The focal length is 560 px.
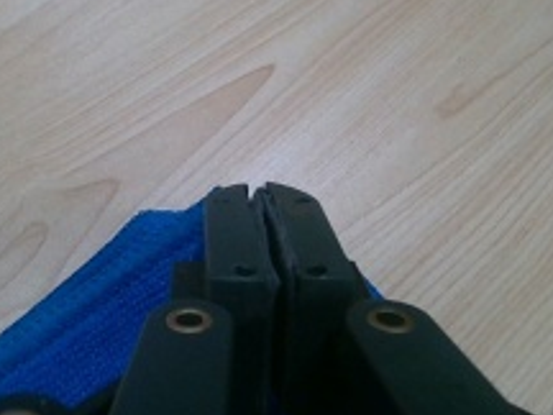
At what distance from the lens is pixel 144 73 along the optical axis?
0.609ft

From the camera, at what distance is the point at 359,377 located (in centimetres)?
7.1

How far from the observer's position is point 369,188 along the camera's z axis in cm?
19.0

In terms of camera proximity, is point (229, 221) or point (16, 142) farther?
point (16, 142)

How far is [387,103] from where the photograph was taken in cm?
20.7

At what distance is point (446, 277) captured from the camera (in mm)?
184

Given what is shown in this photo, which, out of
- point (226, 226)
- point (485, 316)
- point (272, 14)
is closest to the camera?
point (226, 226)

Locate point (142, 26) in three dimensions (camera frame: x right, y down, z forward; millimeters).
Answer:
(-48, -65, 193)

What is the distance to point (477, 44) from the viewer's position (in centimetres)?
23.0

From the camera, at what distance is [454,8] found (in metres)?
0.236

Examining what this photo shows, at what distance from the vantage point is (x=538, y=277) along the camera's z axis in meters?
0.193

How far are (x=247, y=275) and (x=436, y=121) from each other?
0.474 feet

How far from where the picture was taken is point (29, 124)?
167 mm

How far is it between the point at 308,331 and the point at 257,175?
10.3 centimetres

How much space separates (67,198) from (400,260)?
0.105 m

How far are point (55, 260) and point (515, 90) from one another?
18.0 centimetres

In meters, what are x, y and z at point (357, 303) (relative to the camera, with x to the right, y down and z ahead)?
(0.011, 0.013, 0.081)

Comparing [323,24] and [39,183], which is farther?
[323,24]

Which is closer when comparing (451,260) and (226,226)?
(226,226)

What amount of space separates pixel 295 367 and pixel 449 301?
0.110 metres

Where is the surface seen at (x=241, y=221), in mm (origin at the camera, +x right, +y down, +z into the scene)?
(-7, 3, 101)

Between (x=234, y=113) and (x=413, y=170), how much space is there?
0.064 metres

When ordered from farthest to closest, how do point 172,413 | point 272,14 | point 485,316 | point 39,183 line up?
point 272,14, point 485,316, point 39,183, point 172,413
